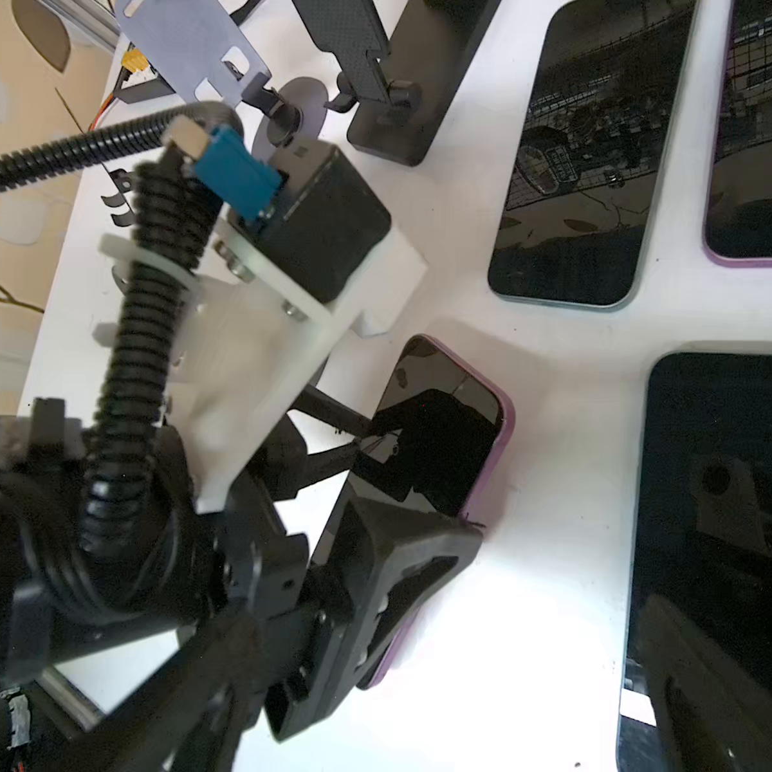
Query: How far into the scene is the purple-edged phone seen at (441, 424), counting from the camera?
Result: around 7.4 inches
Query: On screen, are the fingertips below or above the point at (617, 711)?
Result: above
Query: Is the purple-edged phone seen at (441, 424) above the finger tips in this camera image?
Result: yes
